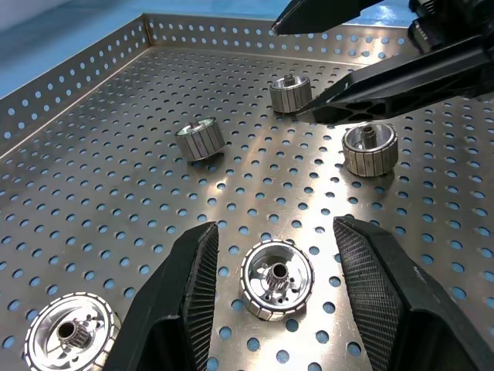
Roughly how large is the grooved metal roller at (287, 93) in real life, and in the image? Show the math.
Actual size ~ 3.7 cm
Edges: (270, 93), (311, 93)
Size in the image = 311 - 270 = 41 px
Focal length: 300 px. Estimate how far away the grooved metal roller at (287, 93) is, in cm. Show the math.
Depth = focal length * actual size / size in the image = 300 * 3.7 / 41 = 27.1 cm
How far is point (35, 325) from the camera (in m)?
0.15
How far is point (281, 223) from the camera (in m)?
0.20
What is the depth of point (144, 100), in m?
0.31
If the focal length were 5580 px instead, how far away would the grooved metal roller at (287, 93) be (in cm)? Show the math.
Depth = focal length * actual size / size in the image = 5580 * 3.7 / 41 = 503.6 cm
